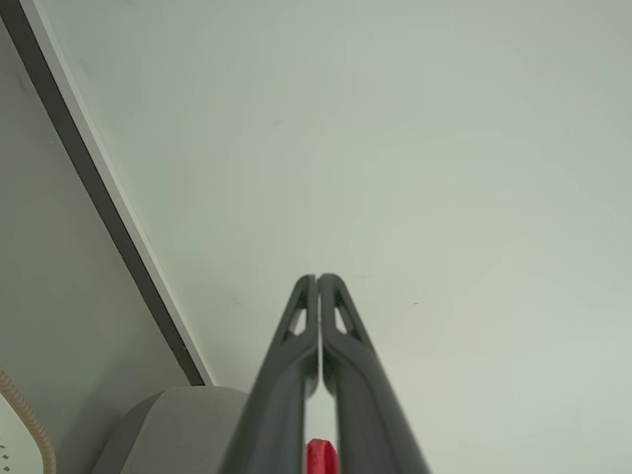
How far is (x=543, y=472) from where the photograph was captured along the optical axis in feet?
3.634

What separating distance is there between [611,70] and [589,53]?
4.3cm

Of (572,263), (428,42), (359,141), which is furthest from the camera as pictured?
(572,263)

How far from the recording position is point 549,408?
937 mm

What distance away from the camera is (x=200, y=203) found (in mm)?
694

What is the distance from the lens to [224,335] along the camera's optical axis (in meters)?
0.883

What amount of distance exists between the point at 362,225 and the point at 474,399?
60.3 cm

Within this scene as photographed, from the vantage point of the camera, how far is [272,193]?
673 mm

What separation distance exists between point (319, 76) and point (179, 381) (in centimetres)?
80.0

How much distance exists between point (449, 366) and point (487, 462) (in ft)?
1.597

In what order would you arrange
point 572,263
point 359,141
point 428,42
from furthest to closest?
point 572,263
point 359,141
point 428,42

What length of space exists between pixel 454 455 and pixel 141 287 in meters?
1.026

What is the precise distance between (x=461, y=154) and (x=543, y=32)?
191mm

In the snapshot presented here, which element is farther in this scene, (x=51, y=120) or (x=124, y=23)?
(x=51, y=120)

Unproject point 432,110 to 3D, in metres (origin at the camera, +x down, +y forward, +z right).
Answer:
(-0.196, 0.581, 0.180)

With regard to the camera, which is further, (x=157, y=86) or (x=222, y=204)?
(x=222, y=204)

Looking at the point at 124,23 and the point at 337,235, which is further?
the point at 337,235

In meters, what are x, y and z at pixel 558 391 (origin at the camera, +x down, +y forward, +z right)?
(0.386, 0.899, 0.607)

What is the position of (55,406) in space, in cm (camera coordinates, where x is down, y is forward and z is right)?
(27.3, 56.3, -42.0)

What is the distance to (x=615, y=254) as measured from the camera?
0.682 m

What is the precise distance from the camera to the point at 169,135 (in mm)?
630

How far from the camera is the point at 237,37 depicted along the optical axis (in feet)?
1.789

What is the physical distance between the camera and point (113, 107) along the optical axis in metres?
0.610
